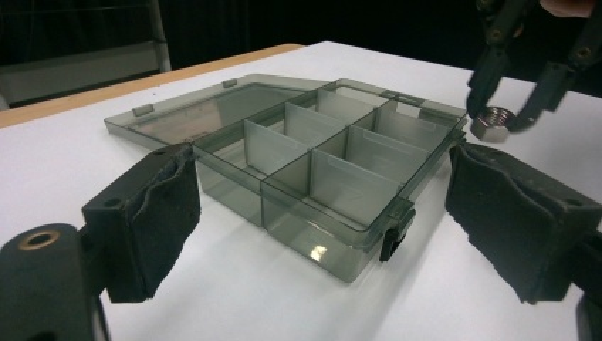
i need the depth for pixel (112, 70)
About 149.1 cm.
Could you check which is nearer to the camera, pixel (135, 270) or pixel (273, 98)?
Pixel (135, 270).
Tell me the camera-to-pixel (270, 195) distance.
About 17.0 cm.
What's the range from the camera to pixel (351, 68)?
About 51.7 cm.
